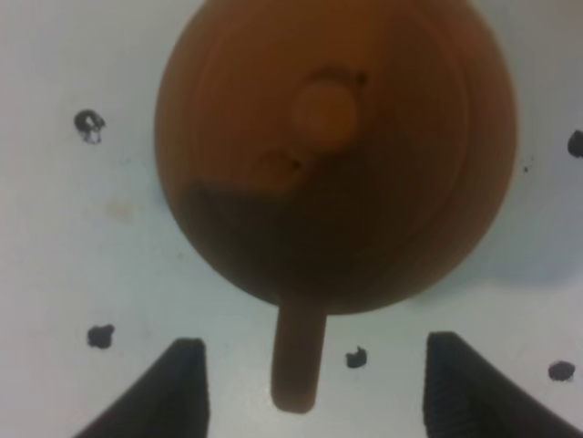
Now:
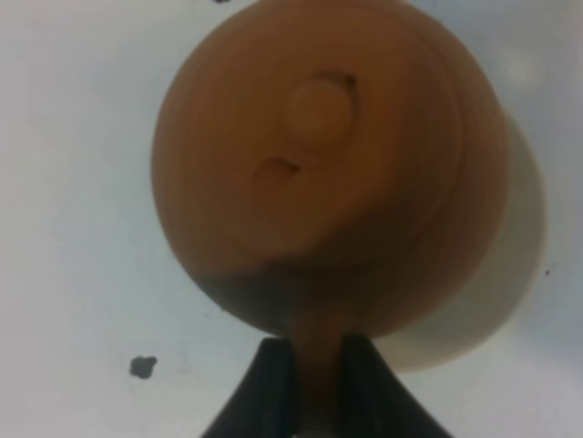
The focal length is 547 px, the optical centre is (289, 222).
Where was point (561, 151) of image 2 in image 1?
[528, 27]
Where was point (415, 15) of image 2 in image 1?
out of view
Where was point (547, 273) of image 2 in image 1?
[525, 170]
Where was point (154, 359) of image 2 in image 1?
[111, 328]
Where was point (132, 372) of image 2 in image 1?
[90, 343]
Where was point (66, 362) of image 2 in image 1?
[21, 343]
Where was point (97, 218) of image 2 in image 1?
[22, 185]
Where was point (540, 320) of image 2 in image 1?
[524, 224]
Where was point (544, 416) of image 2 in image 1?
[539, 327]
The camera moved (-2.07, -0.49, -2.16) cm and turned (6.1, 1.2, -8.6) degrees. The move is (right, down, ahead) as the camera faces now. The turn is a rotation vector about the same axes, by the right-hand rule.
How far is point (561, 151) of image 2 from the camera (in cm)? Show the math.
Match in image 1: (528, 27)
Lens distortion: small
Without the rotation = (528, 27) rotated by (-6.1, -1.2, 8.6) degrees = (529, 127)
Disparity in x = 529 - 561 = -32 px
Pixels from centre = 529 - 289 = 240 px
Depth = (focal length · move right - pixels from centre · move ahead) / disparity = (547 · (-2.07) - 240 · (-2.16)) / (-32) = (-1132.29 - (-518.4)) / (-32) = -613.89 / (-32) = 19.2 cm
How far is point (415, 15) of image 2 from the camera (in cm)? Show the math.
Match in image 1: out of view, so can't triangulate
Depth ≈ 19.7 cm
